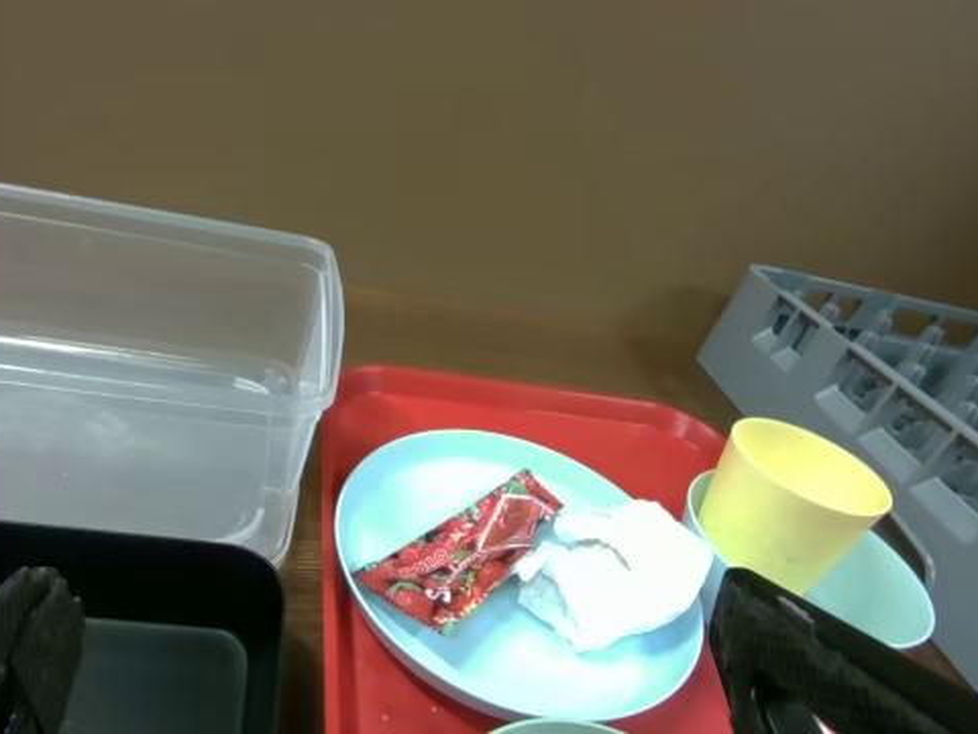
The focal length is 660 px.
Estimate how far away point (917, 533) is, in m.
0.394
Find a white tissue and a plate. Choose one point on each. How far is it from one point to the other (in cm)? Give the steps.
White tissue: at (610, 580), depth ≈ 30.5 cm
Plate: at (502, 665), depth ≈ 29.0 cm
Gap in the image plane ≈ 6.2 cm
Depth gap = 30.5 - 29.0 = 1.5 cm
Straight-line distance = sqrt(gap in the image plane^2 + depth gap^2) = sqrt(6.2^2 + 1.5^2) = 6.4 cm
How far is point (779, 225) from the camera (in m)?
0.639
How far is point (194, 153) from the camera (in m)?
0.552
